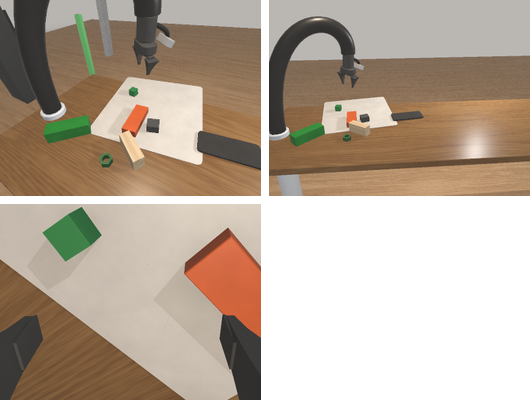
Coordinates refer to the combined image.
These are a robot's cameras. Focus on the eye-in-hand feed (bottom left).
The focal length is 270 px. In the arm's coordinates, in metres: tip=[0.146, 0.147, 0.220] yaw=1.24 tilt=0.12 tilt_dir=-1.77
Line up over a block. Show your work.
Block: pixel (247, 293)
Spot straight below the gripper: (169, 220)
Offset right in the picture ≈ 0.068 m
Offset up in the picture ≈ -0.052 m
Picture right, in the arm's axes = (cos(yaw), sin(yaw)) = (cos(1.24), sin(1.24)) = (0.325, 0.946)
Picture up, in the arm's axes = (-sin(yaw), cos(yaw)) = (-0.946, 0.325)
Move = offset right * picture right + offset up * picture up = 0.068 * (0.325, 0.946) + (-0.052) * (-0.946, 0.325) = (0.071, 0.047) m
New position = tip + move = (0.146, 0.147) + (0.071, 0.047) = (0.217, 0.194) m
Length of the move = sqrt(0.071^2 + 0.047^2) = 0.085 m
Lined up before the move (within 0.02 m)? 0.085 >= 0.02, so no
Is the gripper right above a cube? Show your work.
Cube: pixel (72, 234)
Spot straight below the gripper: (169, 220)
Offset right in the picture ≈ -0.074 m
Offset up in the picture ≈ -0.005 m
Picture right, in the arm's axes = (cos(yaw), sin(yaw)) = (cos(1.24), sin(1.24)) = (0.325, 0.946)
Picture up, in the arm's axes = (-sin(yaw), cos(yaw)) = (-0.946, 0.325)
Move = offset right * picture right + offset up * picture up = -0.074 * (0.325, 0.946) + (-0.005) * (-0.946, 0.325) = (-0.019, -0.072) m
New position = tip + move = (0.146, 0.147) + (-0.019, -0.072) = (0.127, 0.075) m
Length of the move = sqrt((-0.019)^2 + (-0.072)^2) = 0.074 m
Lined up (within 0.02 m)? 0.074 >= 0.02, so no
